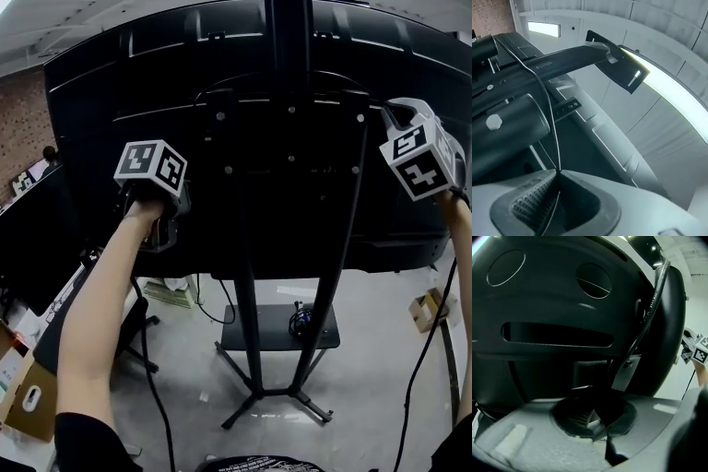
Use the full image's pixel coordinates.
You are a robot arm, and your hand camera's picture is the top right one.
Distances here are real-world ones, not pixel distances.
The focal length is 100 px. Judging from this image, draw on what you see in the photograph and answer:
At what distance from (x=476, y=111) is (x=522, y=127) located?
4.28 inches

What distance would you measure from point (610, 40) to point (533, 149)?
61.82 inches

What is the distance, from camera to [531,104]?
0.262 ft

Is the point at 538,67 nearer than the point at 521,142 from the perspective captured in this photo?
No

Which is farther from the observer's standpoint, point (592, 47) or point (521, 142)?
point (592, 47)

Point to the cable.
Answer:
[551,118]

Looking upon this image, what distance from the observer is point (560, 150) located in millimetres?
200

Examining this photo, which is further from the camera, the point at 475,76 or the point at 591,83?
the point at 591,83

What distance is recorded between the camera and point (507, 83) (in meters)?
0.128

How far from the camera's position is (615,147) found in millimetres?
267

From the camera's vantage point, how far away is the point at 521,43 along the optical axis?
1.190 feet

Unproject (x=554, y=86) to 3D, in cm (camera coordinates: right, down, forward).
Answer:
(-10.1, -9.4, 28.7)

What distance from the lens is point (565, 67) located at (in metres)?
0.179

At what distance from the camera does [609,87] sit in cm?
167.6

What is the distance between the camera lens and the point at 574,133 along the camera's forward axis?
0.768 ft

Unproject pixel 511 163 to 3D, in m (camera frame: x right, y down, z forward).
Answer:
(-0.088, 0.054, 0.092)

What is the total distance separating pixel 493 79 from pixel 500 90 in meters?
0.035

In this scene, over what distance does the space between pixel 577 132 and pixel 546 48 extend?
2889mm
